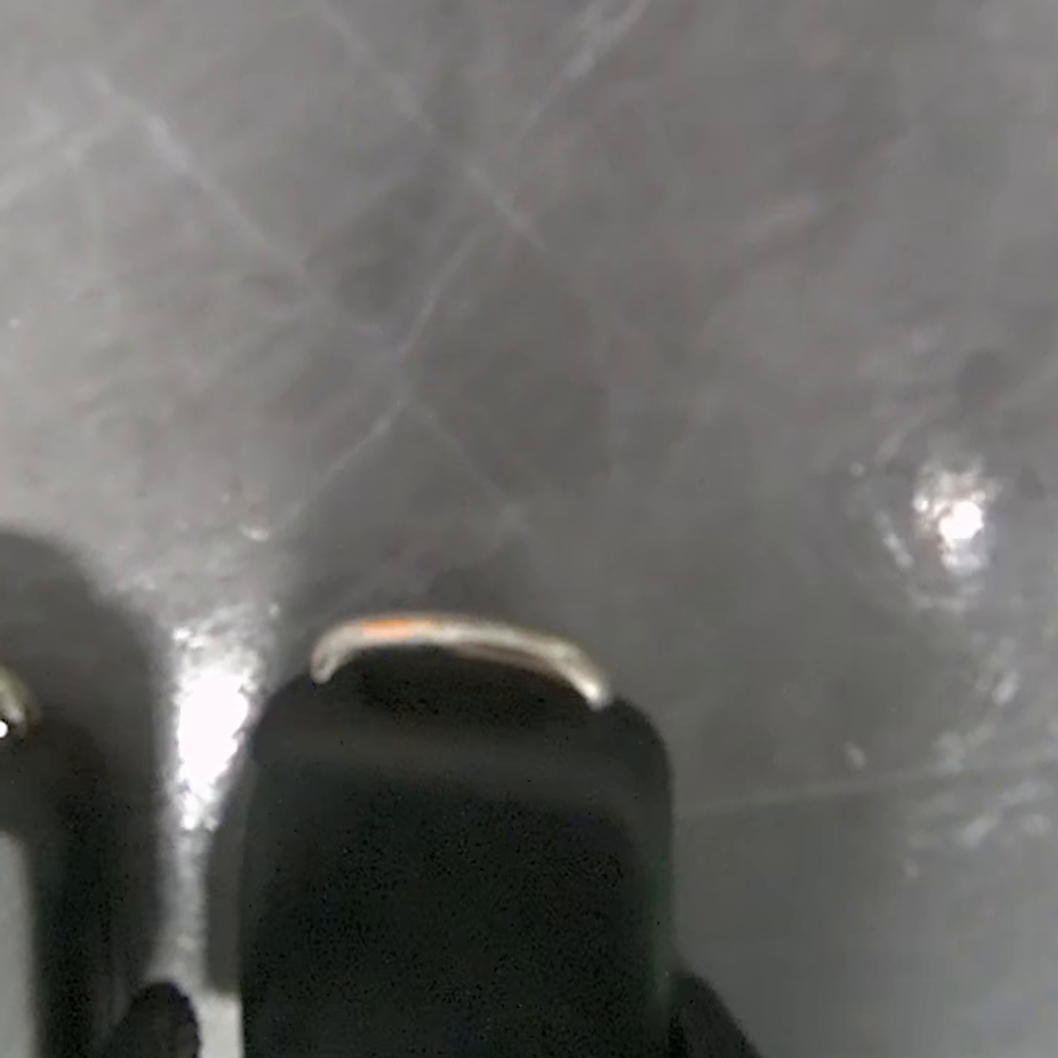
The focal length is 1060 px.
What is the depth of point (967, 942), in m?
0.088
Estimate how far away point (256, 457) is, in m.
0.084
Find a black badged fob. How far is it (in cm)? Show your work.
Position in the image: (454, 865)
Endpoints: (244, 1010), (669, 1010)
Size in pixels = 669 - 244 = 425 px
Physical size: about 3.1 cm
Distance from the camera = focal length * physical size / size in pixels = 1060 * 3.1 / 425 = 7.7 cm
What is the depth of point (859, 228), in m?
0.073
